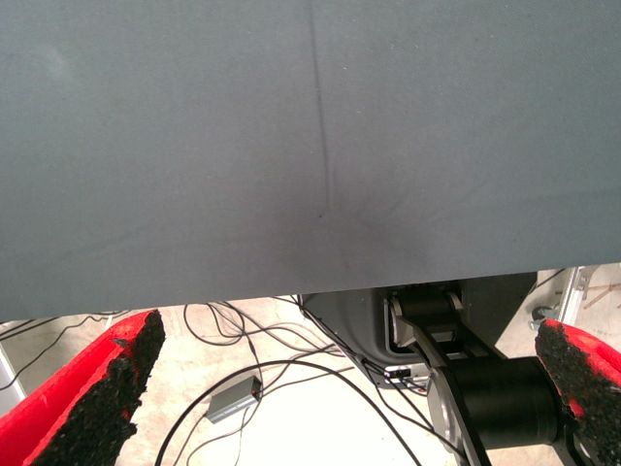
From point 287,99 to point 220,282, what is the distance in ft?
0.503

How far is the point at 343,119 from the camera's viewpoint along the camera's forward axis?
0.266 meters

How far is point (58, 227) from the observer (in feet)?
0.962

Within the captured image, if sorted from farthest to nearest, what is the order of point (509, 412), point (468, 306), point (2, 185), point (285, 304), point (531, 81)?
1. point (285, 304)
2. point (468, 306)
3. point (509, 412)
4. point (2, 185)
5. point (531, 81)

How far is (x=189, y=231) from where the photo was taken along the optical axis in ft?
0.970

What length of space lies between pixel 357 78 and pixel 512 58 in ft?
0.346

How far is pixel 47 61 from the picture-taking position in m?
0.249

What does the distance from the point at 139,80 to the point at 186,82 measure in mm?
32

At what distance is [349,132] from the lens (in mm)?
270

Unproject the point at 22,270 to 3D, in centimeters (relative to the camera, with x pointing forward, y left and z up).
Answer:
(30.7, 24.1, -2.6)

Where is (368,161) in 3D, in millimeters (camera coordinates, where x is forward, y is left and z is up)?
(278, -38, 56)

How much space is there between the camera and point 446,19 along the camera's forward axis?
0.244 m

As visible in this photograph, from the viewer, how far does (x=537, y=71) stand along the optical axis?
256 millimetres

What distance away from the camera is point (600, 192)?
0.289m

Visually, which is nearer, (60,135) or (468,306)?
(60,135)

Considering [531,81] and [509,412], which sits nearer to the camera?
[531,81]

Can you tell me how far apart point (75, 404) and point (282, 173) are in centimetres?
22.9

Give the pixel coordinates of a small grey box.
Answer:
[231, 398]
